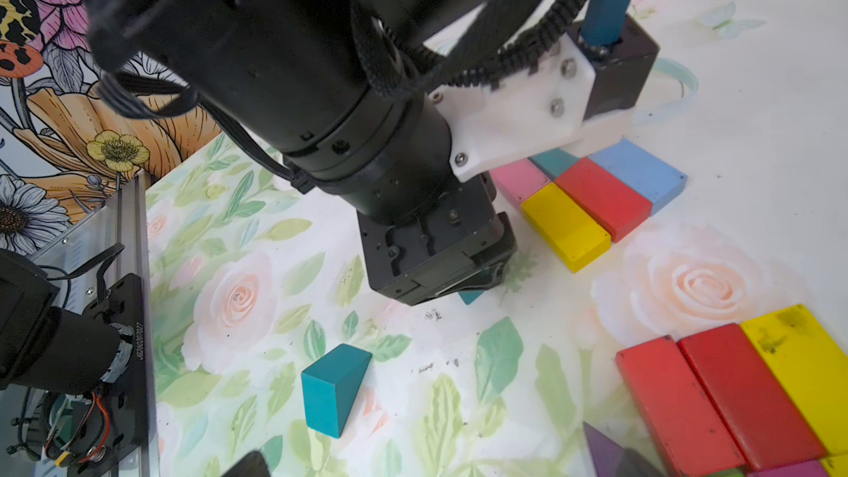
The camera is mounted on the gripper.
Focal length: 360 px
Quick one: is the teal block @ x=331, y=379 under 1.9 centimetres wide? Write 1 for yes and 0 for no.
0
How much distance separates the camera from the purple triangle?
16.3 centimetres
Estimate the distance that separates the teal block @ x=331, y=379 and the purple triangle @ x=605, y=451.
16.3 centimetres
